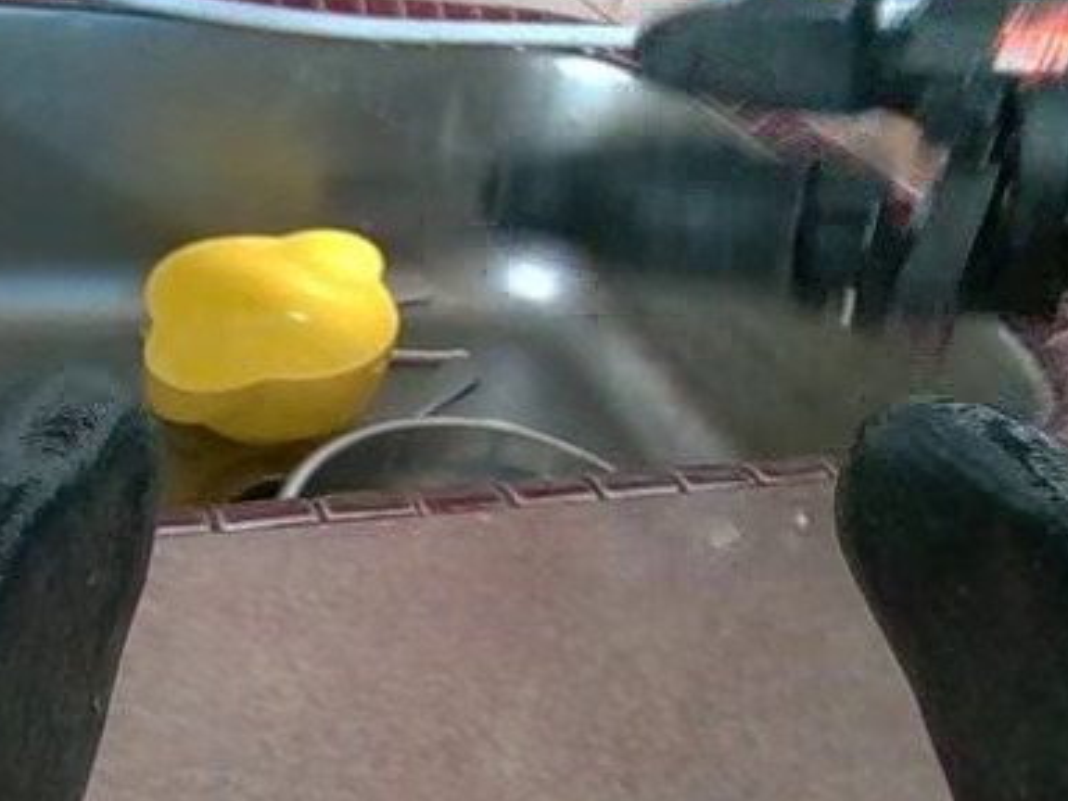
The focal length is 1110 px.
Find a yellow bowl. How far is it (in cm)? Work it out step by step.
Position in the image: (271, 326)
Edge pixels: (144, 349), (399, 329)
Span in pixels = √((399 − 144)² + (349 − 329)²) = 256 px
Real span ≈ 10.7 cm
Depth = focal length × real span / span in pixels = 1110 × 10.7 / 256 = 46.4 cm
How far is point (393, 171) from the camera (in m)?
0.531
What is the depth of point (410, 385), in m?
0.518
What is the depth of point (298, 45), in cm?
48.0
